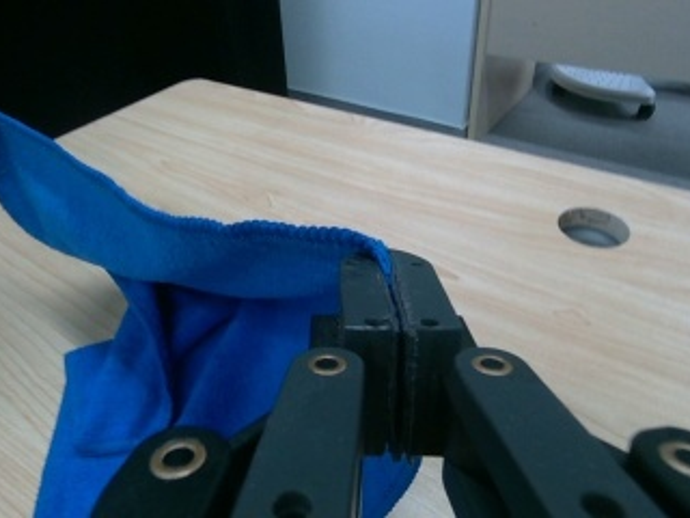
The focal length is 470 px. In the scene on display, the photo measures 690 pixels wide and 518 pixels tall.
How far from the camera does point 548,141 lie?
1.614m

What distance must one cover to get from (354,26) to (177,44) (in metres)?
0.594

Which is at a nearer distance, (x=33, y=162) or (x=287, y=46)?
(x=33, y=162)

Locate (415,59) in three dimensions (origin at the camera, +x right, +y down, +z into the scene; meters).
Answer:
(0.231, -0.658, 1.544)

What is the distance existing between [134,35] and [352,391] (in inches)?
58.42

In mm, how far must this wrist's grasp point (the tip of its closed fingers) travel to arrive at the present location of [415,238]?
251

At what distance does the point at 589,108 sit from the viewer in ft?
5.809

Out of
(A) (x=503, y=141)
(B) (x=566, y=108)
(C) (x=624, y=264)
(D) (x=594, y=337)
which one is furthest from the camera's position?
(B) (x=566, y=108)

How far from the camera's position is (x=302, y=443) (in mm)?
54

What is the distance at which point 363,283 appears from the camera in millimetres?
95

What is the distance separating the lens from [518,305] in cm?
30.1

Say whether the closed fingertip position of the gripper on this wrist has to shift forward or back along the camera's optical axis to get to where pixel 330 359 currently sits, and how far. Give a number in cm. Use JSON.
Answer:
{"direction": "back", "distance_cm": 4.1}

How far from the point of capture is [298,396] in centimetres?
6.3

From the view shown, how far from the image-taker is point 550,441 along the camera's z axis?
0.054 metres

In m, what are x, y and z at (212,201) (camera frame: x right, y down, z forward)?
(-0.118, -0.051, 0.414)

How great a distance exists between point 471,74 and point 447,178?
47.39 inches

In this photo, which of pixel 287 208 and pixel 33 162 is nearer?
pixel 33 162

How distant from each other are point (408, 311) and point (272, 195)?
0.347 meters

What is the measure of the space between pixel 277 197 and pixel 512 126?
152.2 centimetres

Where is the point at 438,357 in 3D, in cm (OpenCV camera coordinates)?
(1.5, 1.6, 7.8)

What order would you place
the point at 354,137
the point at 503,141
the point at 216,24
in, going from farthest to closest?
1. the point at 503,141
2. the point at 216,24
3. the point at 354,137

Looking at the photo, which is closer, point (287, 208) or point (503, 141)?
point (287, 208)

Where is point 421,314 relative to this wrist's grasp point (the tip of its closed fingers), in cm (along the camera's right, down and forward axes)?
(0.6, 0.3, -3.0)

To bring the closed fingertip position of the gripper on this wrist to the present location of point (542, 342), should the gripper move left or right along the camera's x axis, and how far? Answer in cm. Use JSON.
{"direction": "right", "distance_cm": 10.9}

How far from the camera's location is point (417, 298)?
0.088 meters

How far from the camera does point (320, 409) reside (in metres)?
0.060

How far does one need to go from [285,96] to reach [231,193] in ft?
4.793
